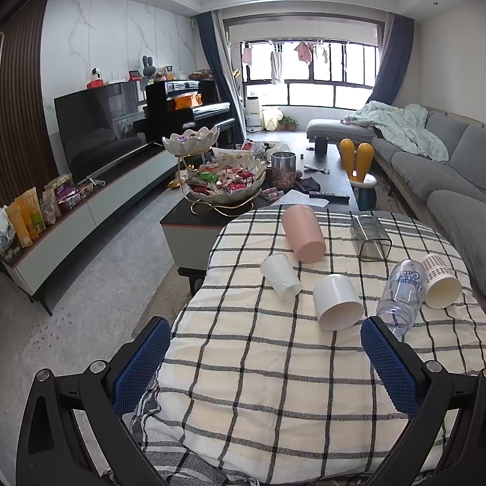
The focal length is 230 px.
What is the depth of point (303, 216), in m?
0.444
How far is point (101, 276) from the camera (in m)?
1.133
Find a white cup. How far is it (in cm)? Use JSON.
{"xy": [338, 305], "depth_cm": 28.7}
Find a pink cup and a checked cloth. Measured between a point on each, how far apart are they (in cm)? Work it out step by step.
Pink cup: at (300, 224), depth ~ 43.3 cm
Checked cloth: at (254, 395), depth ~ 25.2 cm
Offset in the image plane ~ 24.8 cm
Depth offset = 43.3 - 25.2 = 18.1 cm
Total distance = sqrt(offset in the image plane**2 + depth offset**2) = sqrt(24.8**2 + 18.1**2) = 30.7 cm
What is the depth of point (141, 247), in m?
1.341
